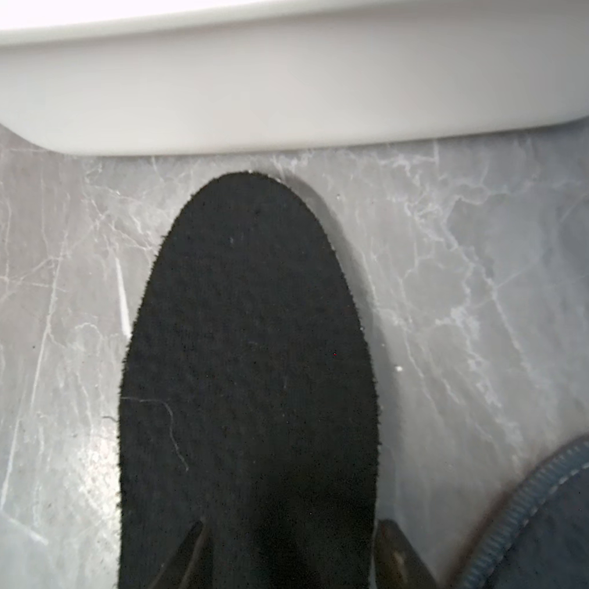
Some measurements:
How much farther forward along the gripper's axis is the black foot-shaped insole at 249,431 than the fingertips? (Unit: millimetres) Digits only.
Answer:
31
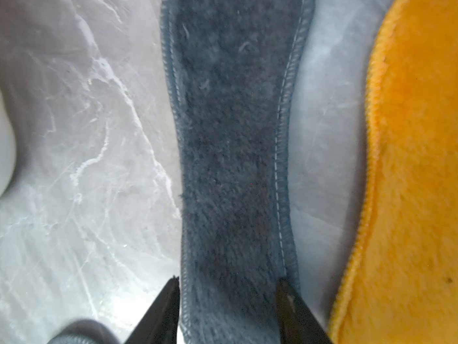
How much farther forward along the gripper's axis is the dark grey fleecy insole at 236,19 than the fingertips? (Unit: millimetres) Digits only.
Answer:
80
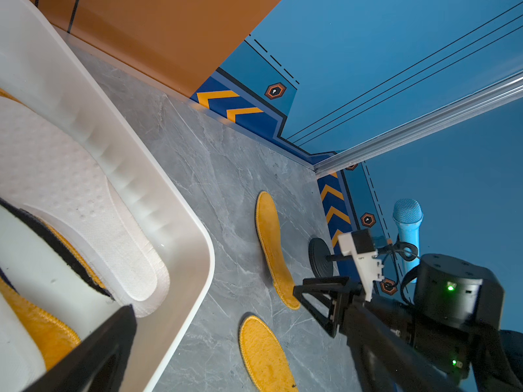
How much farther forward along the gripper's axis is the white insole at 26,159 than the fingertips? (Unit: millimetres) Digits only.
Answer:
125
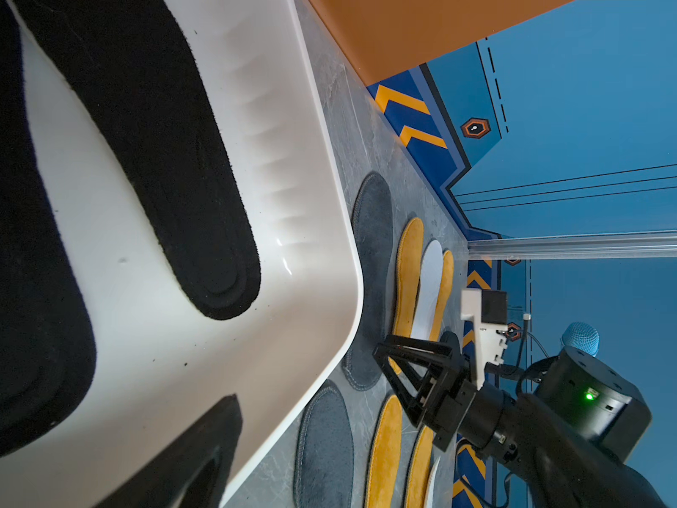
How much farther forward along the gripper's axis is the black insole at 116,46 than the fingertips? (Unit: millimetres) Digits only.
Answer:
125
